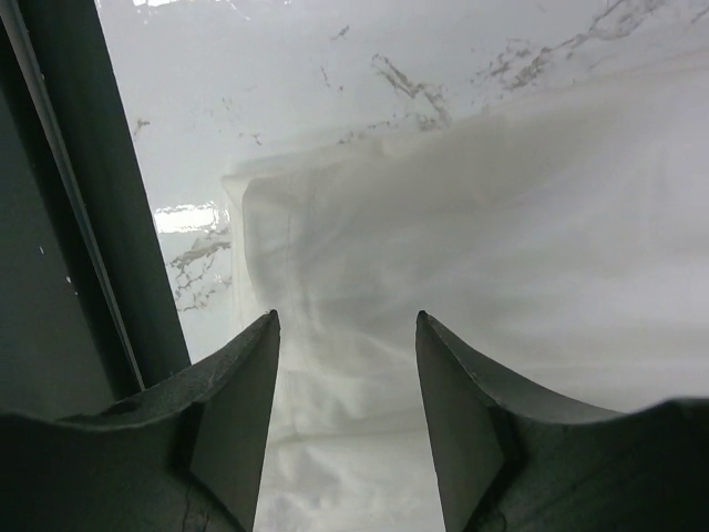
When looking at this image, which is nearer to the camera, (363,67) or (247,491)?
(247,491)

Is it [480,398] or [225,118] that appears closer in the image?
[480,398]

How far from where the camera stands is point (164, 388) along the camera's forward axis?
87mm

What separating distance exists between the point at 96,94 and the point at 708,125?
0.21 meters

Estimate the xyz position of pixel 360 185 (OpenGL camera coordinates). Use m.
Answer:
(0.003, 0.030, -0.159)

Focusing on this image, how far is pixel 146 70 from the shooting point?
14.7 centimetres

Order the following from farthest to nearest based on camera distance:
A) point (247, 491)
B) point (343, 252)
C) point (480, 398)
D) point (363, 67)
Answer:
point (343, 252)
point (363, 67)
point (247, 491)
point (480, 398)

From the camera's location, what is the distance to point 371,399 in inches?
7.76

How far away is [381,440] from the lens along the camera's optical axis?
207mm

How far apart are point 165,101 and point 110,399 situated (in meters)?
0.14

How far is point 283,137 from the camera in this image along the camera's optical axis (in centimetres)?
15.4

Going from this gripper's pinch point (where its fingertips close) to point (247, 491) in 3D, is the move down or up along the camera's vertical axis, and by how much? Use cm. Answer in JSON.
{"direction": "down", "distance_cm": 3.4}

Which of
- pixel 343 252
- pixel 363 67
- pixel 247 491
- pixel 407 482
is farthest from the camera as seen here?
pixel 407 482

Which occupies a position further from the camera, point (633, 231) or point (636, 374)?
point (636, 374)

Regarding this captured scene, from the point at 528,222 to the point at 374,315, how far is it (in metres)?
0.07

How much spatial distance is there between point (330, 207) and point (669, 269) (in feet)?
0.43

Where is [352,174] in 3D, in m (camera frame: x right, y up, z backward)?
(0.000, 0.034, -0.158)

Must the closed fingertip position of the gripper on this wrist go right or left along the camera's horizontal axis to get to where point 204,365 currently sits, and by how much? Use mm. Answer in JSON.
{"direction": "left", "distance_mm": 33}

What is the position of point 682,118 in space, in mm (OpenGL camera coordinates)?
(112, 51, -146)

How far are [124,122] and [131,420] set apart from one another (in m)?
0.13

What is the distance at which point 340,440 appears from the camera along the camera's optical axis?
0.682ft

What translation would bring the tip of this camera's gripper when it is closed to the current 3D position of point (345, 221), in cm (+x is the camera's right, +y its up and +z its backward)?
(-0.1, 3.8, -1.6)

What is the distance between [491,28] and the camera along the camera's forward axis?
13.8 centimetres

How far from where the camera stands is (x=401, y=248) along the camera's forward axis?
168 millimetres

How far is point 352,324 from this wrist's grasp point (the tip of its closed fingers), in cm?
3.2

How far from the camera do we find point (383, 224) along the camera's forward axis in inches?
6.49

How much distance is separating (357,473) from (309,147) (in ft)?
0.52
